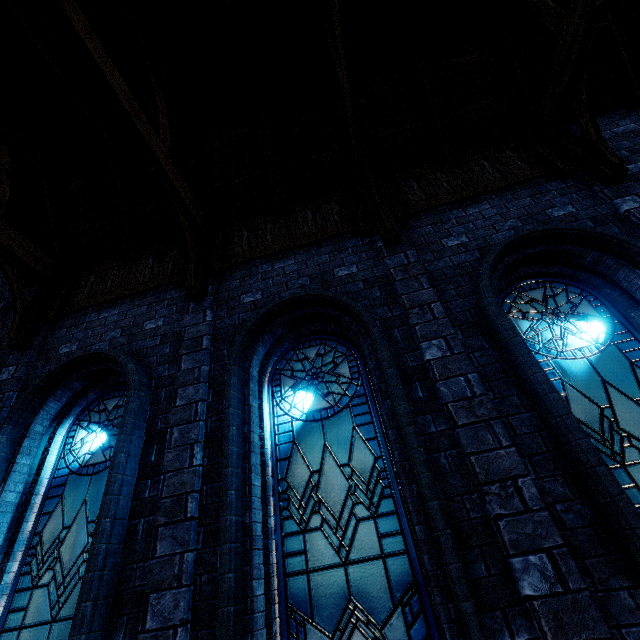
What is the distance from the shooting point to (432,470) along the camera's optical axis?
2.87 m

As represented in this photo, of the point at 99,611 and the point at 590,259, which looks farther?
the point at 590,259

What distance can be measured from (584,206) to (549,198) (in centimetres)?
43

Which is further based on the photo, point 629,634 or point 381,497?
point 381,497

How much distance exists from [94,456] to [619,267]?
22.2ft

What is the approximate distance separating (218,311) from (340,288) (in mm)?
1816

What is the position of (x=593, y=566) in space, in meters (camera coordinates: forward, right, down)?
(2.29, 1.96, 1.76)

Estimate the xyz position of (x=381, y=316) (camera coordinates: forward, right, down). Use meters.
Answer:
(3.98, 0.76, -0.04)

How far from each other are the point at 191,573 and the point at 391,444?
2.15m

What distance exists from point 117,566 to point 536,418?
13.5 ft

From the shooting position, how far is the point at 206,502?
3146 millimetres

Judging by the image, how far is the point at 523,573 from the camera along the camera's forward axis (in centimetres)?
230

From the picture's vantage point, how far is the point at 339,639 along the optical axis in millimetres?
2648

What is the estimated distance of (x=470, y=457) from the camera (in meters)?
2.80

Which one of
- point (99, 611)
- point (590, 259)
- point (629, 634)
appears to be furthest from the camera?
point (590, 259)

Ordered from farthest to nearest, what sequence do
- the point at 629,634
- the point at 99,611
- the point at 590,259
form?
the point at 590,259 → the point at 99,611 → the point at 629,634

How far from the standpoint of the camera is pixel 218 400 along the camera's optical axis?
3797 mm

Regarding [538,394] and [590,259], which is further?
[590,259]

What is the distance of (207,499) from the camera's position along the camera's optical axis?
124 inches

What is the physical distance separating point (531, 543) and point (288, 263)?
4.16 m

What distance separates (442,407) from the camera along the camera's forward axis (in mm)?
3170

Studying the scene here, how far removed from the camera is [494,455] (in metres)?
2.77

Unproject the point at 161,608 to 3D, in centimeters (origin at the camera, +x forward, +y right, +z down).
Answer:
(266, -132, 240)
